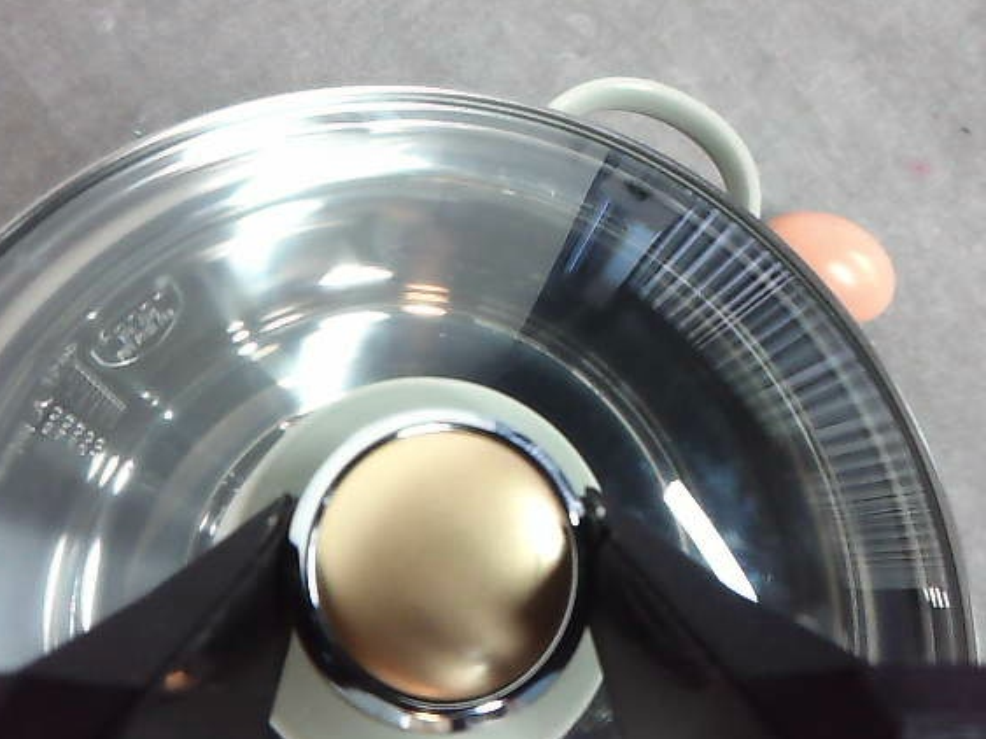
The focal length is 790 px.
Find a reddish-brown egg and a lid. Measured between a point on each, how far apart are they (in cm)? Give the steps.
Reddish-brown egg: at (836, 247), depth ≈ 32.6 cm
Lid: at (288, 253), depth ≈ 21.9 cm
Offset across the image ≈ 20.4 cm
Depth offset = 32.6 - 21.9 = 10.7 cm
Distance = sqrt(offset across the image^2 + depth offset^2) = sqrt(20.4^2 + 10.7^2) = 23.0 cm
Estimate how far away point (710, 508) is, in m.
0.238
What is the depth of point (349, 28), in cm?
37.7
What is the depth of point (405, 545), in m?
0.108
